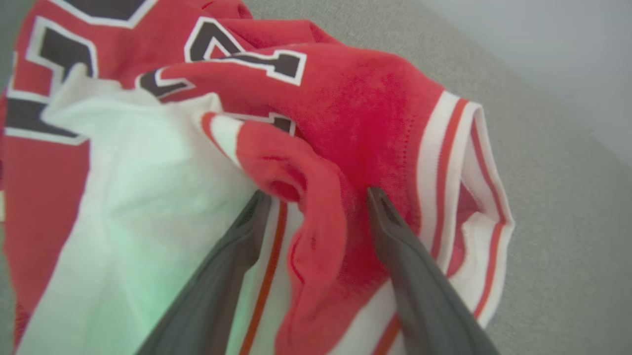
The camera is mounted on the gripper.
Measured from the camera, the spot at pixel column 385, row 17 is 214 mm away.
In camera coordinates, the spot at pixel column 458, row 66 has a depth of 214 mm.
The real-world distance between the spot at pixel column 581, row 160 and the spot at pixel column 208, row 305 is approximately 333 mm.
